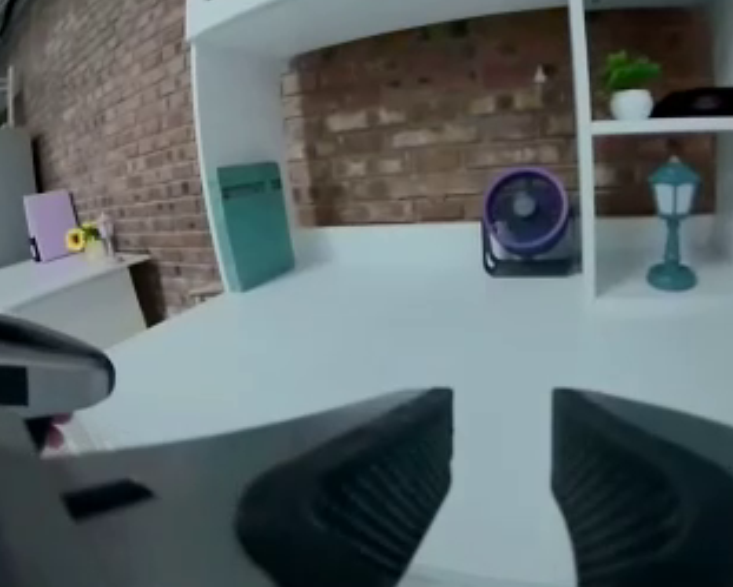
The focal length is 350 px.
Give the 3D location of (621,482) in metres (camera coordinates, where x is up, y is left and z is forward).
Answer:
(-0.045, -0.051, 0.063)

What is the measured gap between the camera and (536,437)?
0.270 metres

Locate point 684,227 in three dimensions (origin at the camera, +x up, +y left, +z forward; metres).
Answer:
(0.099, -0.583, 0.478)

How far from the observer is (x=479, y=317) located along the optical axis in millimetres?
489

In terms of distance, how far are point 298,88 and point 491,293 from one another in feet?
2.428

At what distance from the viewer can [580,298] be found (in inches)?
18.01

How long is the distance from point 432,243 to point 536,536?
619 millimetres

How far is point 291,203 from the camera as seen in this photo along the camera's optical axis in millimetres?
898

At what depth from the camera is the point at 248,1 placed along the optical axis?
50.6 centimetres

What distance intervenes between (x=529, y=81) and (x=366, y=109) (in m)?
0.396

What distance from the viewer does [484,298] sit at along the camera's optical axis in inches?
21.30

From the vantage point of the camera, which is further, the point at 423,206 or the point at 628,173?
the point at 423,206

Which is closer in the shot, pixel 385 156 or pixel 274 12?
pixel 274 12

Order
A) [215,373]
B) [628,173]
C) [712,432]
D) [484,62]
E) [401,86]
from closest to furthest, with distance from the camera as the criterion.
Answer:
[712,432]
[215,373]
[628,173]
[484,62]
[401,86]

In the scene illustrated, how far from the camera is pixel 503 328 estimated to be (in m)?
0.441

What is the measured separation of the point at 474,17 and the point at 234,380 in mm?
788

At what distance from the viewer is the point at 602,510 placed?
7.1cm

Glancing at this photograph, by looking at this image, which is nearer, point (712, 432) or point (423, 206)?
point (712, 432)

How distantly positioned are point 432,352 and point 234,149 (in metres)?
0.610

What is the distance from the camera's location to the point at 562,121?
1.940 ft

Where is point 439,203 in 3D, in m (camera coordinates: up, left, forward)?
(0.206, -0.162, 0.803)

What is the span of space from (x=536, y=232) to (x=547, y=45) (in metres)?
0.416

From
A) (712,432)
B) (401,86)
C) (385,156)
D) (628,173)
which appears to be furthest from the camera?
(385,156)
